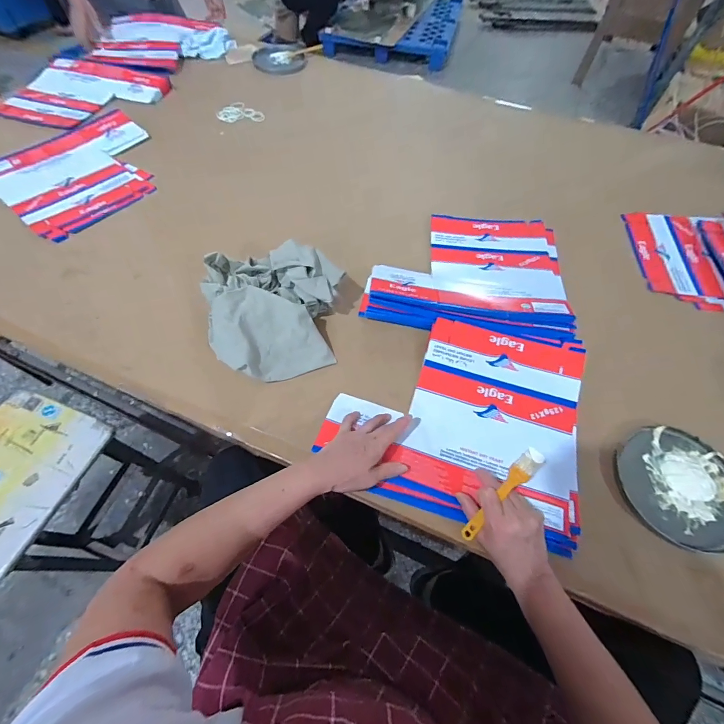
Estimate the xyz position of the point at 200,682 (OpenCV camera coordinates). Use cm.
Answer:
(-17.3, 34.5, 38.5)

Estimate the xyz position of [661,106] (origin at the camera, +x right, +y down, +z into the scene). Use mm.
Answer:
(1500, -1279, 1794)

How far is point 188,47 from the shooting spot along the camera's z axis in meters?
1.119

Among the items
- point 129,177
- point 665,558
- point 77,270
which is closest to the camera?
point 665,558

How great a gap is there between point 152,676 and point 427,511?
32.5cm

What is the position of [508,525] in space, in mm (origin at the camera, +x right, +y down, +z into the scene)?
(167, 186, 407)

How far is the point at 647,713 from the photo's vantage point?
0.336 m

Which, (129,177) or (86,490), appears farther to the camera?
(86,490)

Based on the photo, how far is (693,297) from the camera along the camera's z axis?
690 millimetres

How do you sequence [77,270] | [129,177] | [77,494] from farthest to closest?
[77,494]
[129,177]
[77,270]

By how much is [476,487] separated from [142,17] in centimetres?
171.3

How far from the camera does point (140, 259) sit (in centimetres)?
70.9

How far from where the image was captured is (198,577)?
0.345 metres

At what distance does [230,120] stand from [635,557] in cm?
126.4

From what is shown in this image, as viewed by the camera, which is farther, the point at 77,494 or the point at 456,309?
the point at 77,494

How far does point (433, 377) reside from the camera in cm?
57.4

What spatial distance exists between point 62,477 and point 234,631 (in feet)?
1.484

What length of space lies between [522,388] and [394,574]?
753mm

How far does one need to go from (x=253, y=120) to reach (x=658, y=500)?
1211 mm

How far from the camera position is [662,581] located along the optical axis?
0.444 m

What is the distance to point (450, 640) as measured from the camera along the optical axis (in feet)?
1.629

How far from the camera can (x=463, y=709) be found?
0.401 m

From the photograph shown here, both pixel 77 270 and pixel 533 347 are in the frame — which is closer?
pixel 533 347
